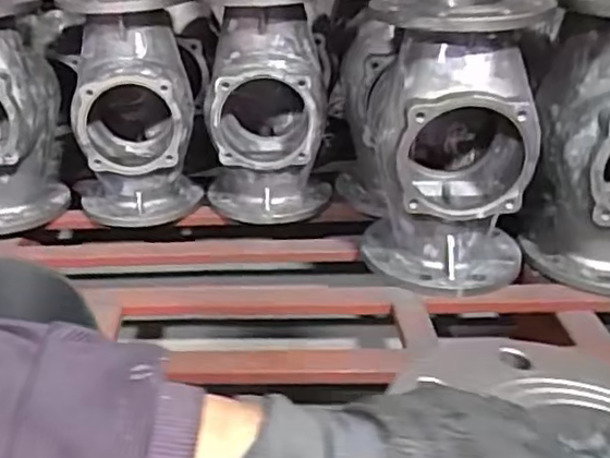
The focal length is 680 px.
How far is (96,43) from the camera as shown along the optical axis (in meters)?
1.076

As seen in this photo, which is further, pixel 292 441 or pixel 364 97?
pixel 364 97

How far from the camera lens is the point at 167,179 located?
117.2cm

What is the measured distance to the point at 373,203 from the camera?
1183 mm

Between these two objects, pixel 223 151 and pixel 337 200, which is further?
pixel 337 200

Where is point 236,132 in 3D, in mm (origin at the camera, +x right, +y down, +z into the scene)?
(-122, -172, 1198)

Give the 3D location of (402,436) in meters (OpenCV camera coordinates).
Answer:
(0.037, 0.082, 0.287)

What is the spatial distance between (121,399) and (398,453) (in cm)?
11.0

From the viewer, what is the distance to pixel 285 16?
1.074 meters

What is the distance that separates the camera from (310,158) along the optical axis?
1.116 metres

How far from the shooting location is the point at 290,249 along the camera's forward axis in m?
1.074

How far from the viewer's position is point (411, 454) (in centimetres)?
27.9

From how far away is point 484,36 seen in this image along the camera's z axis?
81.9 centimetres

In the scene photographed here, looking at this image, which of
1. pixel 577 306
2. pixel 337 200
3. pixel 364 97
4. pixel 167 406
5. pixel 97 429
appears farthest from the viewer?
pixel 337 200

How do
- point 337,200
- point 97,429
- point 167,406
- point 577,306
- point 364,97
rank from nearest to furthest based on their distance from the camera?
point 97,429
point 167,406
point 577,306
point 364,97
point 337,200

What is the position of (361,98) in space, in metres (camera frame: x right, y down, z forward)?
(0.087, -0.207, 1.086)

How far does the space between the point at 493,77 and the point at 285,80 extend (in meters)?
0.346

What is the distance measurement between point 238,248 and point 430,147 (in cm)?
34.2

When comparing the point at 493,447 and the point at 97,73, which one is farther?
the point at 97,73

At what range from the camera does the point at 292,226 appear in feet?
3.761

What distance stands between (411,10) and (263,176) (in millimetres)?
396

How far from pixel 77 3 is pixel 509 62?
25.12 inches

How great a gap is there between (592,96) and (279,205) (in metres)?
0.489
